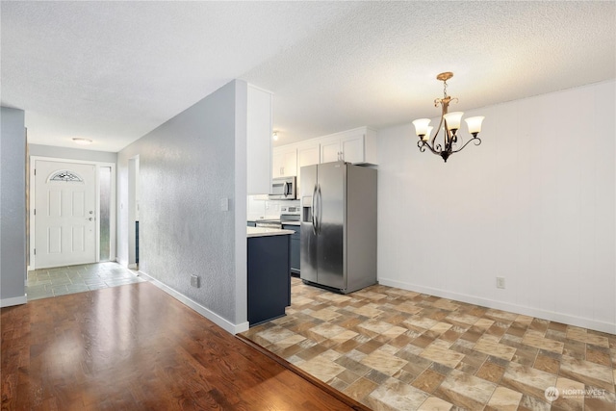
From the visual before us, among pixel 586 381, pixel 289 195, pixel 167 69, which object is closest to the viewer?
pixel 586 381

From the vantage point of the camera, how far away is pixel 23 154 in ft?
12.0

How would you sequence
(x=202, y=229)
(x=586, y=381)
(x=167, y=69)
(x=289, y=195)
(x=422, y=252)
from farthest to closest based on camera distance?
1. (x=289, y=195)
2. (x=422, y=252)
3. (x=202, y=229)
4. (x=167, y=69)
5. (x=586, y=381)

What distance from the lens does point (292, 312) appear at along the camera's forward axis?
11.0ft

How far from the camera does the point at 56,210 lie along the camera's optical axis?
579 cm

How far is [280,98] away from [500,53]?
2027mm

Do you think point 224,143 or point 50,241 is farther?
point 50,241

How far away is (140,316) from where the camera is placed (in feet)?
10.7

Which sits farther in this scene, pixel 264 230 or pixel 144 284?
pixel 144 284

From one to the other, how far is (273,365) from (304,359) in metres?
0.24

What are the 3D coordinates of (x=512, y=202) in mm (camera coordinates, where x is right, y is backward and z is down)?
(2273, -3369, -32)

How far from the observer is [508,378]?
2059 millimetres

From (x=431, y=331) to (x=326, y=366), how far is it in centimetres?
119

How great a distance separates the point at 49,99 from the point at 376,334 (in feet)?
13.9

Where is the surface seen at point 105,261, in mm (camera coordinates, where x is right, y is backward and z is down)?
(-4238, -6340, 1168)

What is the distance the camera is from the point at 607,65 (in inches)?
100

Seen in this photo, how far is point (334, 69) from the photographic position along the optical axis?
2.61 meters

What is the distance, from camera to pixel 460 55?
92.9 inches

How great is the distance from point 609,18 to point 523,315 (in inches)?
109

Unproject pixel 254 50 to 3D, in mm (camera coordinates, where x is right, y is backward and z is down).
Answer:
(-407, -2309, -1180)

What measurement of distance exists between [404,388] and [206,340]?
5.54 feet

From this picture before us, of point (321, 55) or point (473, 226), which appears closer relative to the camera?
point (321, 55)

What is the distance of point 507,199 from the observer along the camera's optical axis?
3.40 metres
